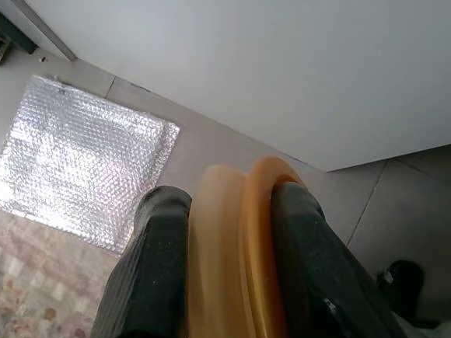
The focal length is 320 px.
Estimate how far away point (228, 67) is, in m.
0.38
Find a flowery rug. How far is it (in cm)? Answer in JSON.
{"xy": [29, 280], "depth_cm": 65.5}
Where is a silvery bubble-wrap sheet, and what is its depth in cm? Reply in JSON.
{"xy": [82, 155], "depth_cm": 64.3}
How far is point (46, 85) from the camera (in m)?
0.65
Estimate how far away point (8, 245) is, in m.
0.66
